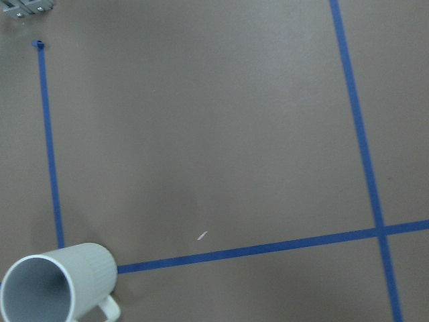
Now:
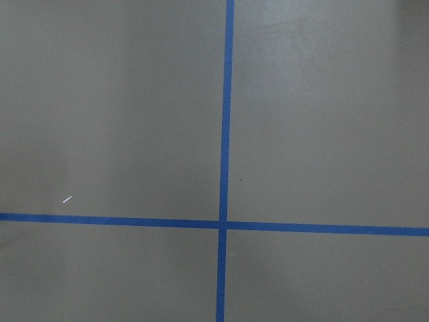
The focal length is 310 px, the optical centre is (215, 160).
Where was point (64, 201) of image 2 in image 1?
[198, 238]
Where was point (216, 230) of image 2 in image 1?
[375, 238]
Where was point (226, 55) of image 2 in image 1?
[340, 51]
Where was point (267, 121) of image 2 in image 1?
[404, 109]
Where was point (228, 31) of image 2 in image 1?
[337, 26]
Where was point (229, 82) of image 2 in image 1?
[351, 77]
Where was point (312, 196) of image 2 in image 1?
out of view
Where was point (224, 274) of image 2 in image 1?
[397, 286]
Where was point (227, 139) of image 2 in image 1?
[363, 138]
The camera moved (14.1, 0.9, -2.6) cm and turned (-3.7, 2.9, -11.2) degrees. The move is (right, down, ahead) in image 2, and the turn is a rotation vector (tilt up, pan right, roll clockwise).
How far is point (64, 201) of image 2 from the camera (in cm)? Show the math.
Same point in image 1: (198, 238)
Lens distortion: small
With the camera's turn undone = (198, 238) rotated by (3.7, -2.9, 11.2) degrees = (170, 211)
Parallax in x = 170 - 64 = 106 px
Pixels from centre = 170 - 215 = -45 px
Depth = (focal length * move right - pixels from centre * move ahead) / parallax = (310 * 14.1 - (-45) * (-2.6)) / 106 = (4371 - 117) / 106 = 4254 / 106 = 40.1 cm
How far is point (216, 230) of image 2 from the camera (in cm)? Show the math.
Same point in image 1: (375, 238)
Lens distortion: small
With the camera's turn undone = (375, 238) rotated by (3.7, -2.9, 11.2) degrees = (338, 242)
Parallax in x = 338 - 216 = 122 px
Pixels from centre = 338 - 215 = 123 px
Depth = (focal length * move right - pixels from centre * move ahead) / parallax = (310 * 14.1 - 123 * (-2.6)) / 122 = (4371 - (-319.8)) / 122 = 4690.8 / 122 = 38.4 cm
